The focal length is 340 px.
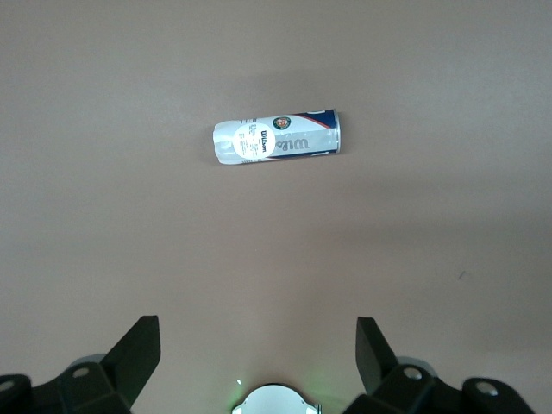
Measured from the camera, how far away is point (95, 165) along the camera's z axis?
0.638 meters

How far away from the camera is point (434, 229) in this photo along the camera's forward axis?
65.2cm

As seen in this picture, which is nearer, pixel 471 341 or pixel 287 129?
pixel 287 129

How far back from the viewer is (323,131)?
1.827 ft

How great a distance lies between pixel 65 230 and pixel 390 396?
73.5 centimetres

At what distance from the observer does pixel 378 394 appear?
0.093 meters

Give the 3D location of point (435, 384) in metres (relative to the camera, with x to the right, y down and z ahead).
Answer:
(0.049, 0.054, 0.102)

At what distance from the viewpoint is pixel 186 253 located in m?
0.673

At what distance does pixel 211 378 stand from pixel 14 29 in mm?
774

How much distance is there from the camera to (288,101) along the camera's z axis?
0.608 metres

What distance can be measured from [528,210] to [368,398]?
2.364 feet

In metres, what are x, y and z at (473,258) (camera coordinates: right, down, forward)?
(0.388, 0.095, 0.663)

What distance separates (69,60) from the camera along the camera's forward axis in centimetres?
59.9

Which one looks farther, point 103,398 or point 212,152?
point 212,152

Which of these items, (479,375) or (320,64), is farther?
(479,375)

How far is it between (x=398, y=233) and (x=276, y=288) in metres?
0.268

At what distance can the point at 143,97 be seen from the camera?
610 mm

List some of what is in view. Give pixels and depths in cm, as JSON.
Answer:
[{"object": "can", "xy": [277, 140], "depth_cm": 55.3}]
